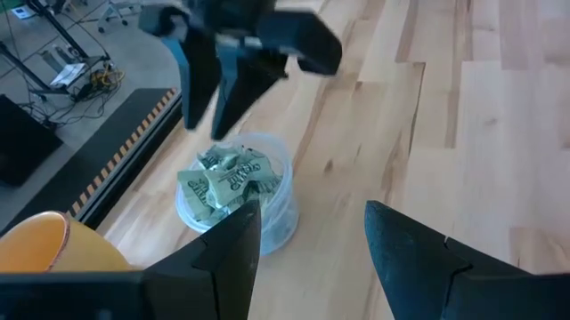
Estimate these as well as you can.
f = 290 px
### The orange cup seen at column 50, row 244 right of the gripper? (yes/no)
No.

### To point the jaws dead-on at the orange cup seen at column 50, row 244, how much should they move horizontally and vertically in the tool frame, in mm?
235 left, 110 down

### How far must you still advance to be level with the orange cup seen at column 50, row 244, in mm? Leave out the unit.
129

